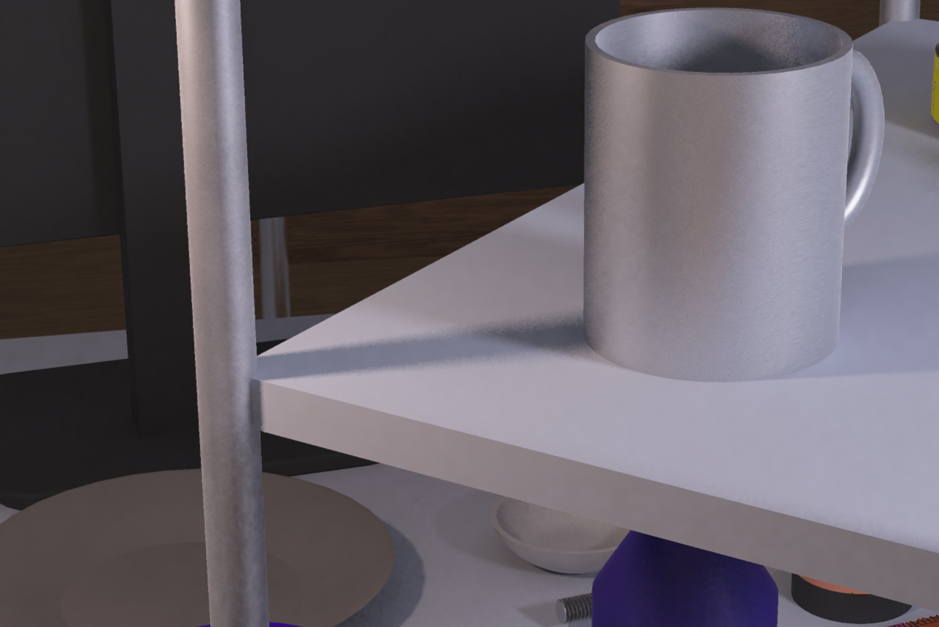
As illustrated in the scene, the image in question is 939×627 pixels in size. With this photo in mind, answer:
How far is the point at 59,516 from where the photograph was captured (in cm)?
116.6

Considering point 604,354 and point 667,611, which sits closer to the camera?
point 604,354

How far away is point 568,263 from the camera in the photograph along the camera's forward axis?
80.1cm

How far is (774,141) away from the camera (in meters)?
0.680

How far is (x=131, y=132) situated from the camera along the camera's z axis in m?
1.215

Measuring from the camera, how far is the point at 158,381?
1266mm

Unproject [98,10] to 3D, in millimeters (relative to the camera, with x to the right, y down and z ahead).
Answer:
(-189, -154, 1215)

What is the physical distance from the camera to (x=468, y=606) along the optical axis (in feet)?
3.659

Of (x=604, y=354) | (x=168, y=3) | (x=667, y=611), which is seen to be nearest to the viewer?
(x=604, y=354)

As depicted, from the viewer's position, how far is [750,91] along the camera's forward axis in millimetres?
673

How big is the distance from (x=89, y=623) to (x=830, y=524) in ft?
1.823

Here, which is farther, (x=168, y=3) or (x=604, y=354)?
(x=168, y=3)

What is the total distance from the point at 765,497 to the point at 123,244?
26.54 inches

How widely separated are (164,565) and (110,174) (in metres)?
0.221

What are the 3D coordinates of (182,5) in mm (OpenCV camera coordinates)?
(-81, -86, 669)

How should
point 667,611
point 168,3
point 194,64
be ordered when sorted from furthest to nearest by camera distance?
1. point 168,3
2. point 667,611
3. point 194,64

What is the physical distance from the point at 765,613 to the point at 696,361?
0.528 feet

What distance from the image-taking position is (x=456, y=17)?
1.274 metres

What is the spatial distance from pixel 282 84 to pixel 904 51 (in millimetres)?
357

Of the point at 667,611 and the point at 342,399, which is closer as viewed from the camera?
the point at 342,399

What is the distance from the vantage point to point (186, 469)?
1.204 m

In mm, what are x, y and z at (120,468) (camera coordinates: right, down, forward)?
(-181, 80, 1239)

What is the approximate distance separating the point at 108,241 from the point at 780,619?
232.5cm
